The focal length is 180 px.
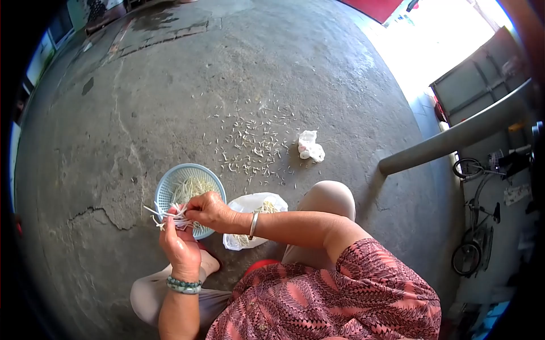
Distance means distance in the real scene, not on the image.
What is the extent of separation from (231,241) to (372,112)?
4.175ft

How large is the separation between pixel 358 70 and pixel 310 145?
41.18 inches

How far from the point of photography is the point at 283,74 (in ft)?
3.330

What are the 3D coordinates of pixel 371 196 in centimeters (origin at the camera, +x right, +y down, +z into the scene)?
(56.3, 18.2, 93.9)

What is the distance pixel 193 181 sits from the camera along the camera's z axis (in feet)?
2.220

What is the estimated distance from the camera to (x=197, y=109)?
2.632 feet

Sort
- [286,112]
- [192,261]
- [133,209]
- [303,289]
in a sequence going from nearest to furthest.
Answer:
[303,289] → [192,261] → [133,209] → [286,112]

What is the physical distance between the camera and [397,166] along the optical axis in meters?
0.907

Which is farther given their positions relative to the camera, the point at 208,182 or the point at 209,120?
the point at 209,120

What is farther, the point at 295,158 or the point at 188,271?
the point at 295,158

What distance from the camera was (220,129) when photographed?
2.633 feet

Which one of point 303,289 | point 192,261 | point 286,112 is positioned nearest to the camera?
point 303,289

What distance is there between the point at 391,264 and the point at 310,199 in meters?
0.254

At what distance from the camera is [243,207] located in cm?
61.0

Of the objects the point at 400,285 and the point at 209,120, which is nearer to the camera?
the point at 400,285

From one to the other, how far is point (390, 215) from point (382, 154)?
428 mm

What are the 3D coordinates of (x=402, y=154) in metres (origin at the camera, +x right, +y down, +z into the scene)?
(0.722, -0.067, 0.822)

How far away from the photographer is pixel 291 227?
30.9 centimetres

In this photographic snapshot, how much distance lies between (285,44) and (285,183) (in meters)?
1.090

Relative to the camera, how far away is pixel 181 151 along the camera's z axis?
727mm

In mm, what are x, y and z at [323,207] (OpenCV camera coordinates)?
(106, 96, 387)

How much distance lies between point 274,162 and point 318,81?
0.683m

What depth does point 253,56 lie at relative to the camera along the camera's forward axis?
1.002 m
